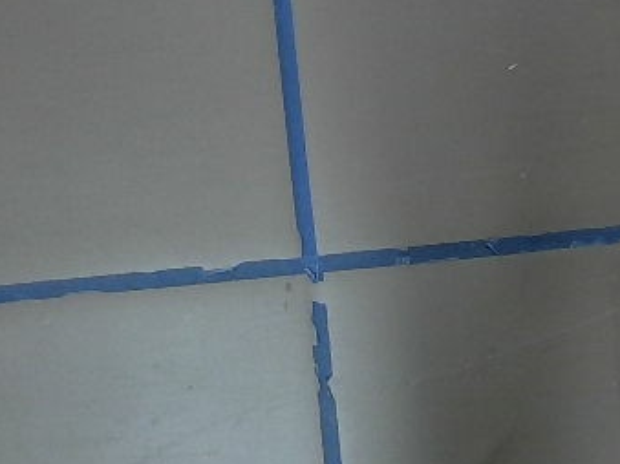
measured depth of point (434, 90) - 484 millimeters.
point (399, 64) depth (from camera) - 486 millimeters.
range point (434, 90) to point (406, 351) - 150 millimeters.
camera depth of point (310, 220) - 490 millimeters.
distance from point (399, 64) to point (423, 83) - 17 millimeters.
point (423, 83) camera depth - 485 millimeters.
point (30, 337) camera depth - 505 millimeters.
